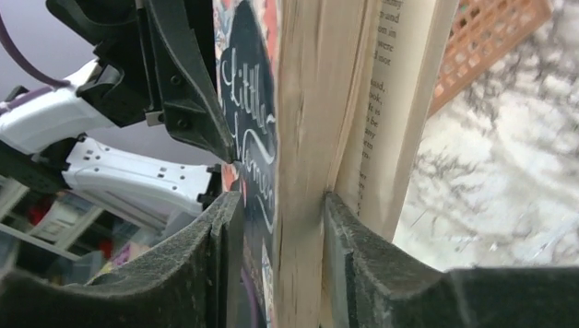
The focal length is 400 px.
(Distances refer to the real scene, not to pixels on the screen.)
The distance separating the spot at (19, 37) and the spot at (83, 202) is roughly 1770 mm.
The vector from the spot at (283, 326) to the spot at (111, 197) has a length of 727 mm.
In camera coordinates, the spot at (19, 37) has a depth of 650 mm.
